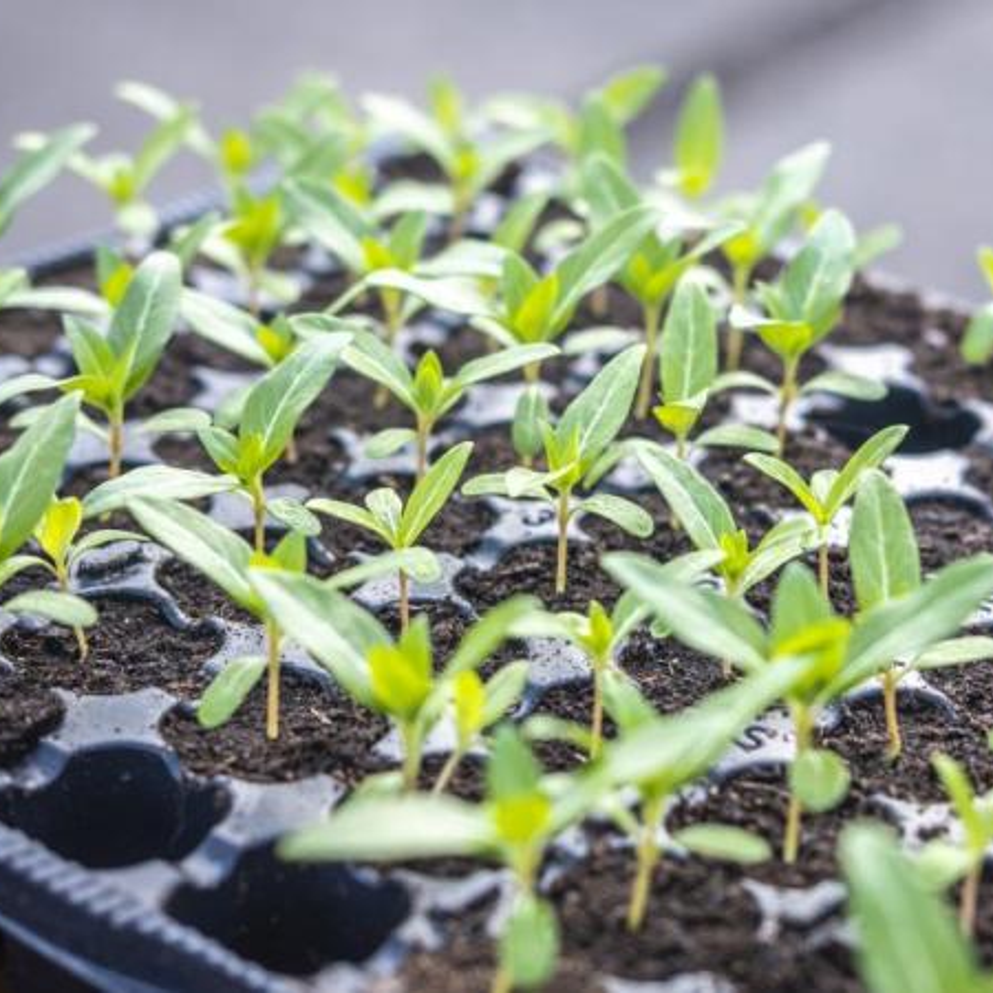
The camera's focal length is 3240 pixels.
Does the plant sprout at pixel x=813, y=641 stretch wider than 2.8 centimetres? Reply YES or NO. YES
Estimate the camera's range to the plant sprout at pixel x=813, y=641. 45.0 centimetres.
